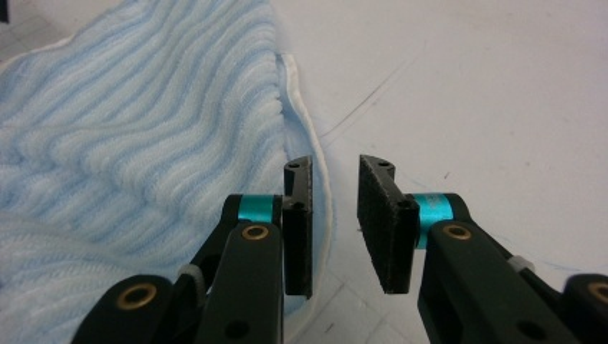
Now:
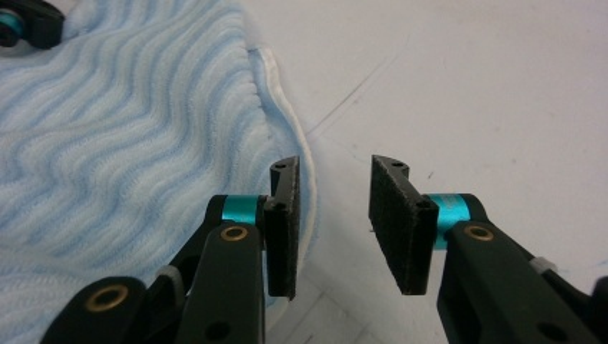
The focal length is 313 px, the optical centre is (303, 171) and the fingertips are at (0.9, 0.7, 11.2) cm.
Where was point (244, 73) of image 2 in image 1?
[271, 76]
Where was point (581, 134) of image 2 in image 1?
[594, 139]
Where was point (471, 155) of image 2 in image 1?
[485, 157]
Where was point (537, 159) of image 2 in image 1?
[550, 163]
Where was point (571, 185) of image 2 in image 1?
[583, 189]
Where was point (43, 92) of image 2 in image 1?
[83, 96]
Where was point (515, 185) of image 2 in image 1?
[528, 187]
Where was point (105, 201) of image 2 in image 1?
[135, 194]
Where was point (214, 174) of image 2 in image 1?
[232, 173]
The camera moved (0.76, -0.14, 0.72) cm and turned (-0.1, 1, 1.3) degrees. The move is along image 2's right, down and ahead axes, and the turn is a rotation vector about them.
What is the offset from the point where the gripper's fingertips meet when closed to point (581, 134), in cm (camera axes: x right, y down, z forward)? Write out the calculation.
Same point in image 1: (594, 139)
Lens distortion: small
Without the rotation = (594, 139) rotated by (0.1, -1, -1.3) degrees = (583, 133)
Parallax in x = 583 - 581 = 2 px, too small to triangulate
Depth by eye ≈ 14.9 cm
Right of the camera ≈ 13.4 cm
Down from the camera ≈ -1.8 cm
From the fingertips = (right, down, depth) - fingertips = (13.4, -1.8, 14.9) - (0.9, 0.7, 11.2) = (12.5, -2.5, 3.7) cm
Between the fingers? no
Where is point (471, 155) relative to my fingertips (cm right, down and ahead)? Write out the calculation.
Same point in image 1: (485, 157)
Lens distortion: small
Without the rotation = (485, 157) rotated by (0.1, -1, -1.3) degrees = (477, 153)
Parallax in x = 477 - 471 = 6 px, too small to triangulate
Depth by eye ≈ 14.7 cm
Right of the camera = (x - centre x) * depth / focal length = (471 - 303) * 14.7 / 313 = 7.9 cm
Down from the camera = (y - centre y) * depth / focal length = (155 - 171) * 14.7 / 313 = -0.8 cm
From the fingertips = (right, down, depth) - fingertips = (7.9, -0.8, 14.7) - (0.9, 0.7, 11.2) = (7.0, -1.5, 3.5) cm
Between the fingers? no
